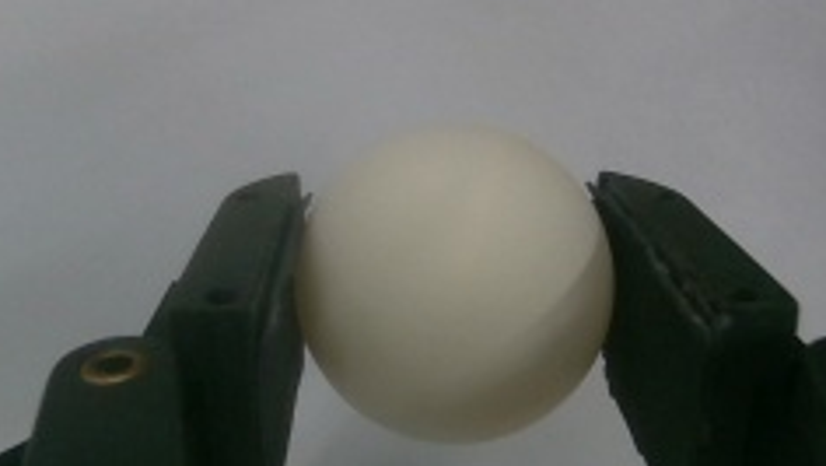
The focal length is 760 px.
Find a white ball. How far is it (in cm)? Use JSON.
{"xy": [453, 268], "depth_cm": 7.0}
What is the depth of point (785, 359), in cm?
6.4
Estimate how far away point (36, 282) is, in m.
0.161
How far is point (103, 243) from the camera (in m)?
0.169
